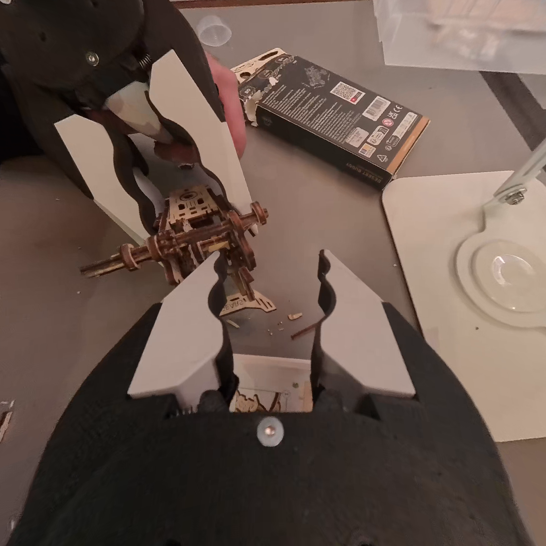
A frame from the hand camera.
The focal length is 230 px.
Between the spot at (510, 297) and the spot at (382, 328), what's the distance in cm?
approx 18.4 centimeters

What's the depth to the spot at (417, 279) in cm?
The spot at (417, 279) sits about 19.7 centimeters away.

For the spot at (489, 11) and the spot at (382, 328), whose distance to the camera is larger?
The spot at (489, 11) is the more distant one.

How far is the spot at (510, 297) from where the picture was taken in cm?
Around 18.3 centimeters.

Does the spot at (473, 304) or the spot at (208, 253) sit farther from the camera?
The spot at (473, 304) sits farther back.

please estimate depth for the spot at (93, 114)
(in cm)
Roughly 13.7 centimeters.

